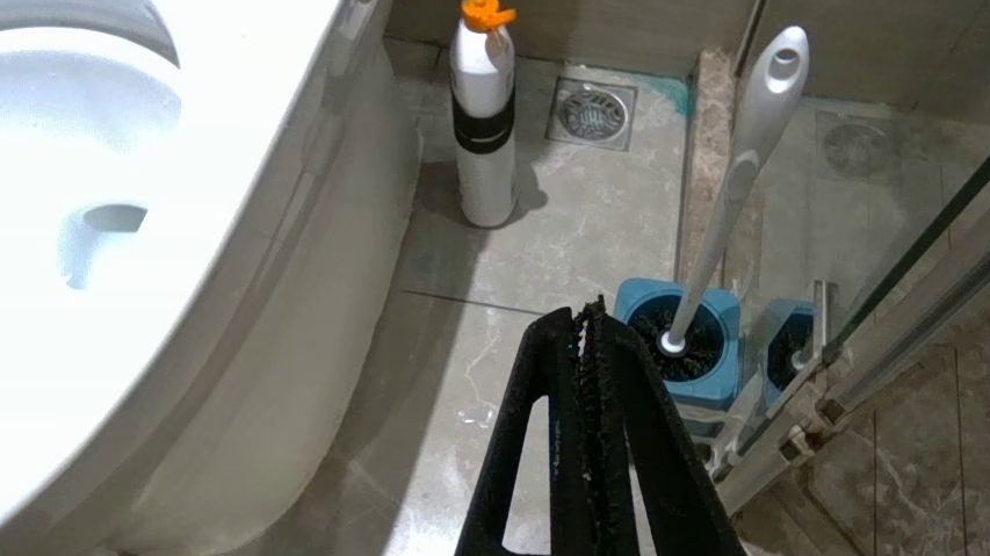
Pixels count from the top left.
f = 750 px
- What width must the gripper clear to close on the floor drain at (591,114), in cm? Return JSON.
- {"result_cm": 9.8}
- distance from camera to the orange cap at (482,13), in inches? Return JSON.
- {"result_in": 23.1}
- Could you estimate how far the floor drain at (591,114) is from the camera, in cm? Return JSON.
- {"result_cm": 89.2}
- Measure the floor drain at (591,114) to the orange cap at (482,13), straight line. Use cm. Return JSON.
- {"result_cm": 33.1}
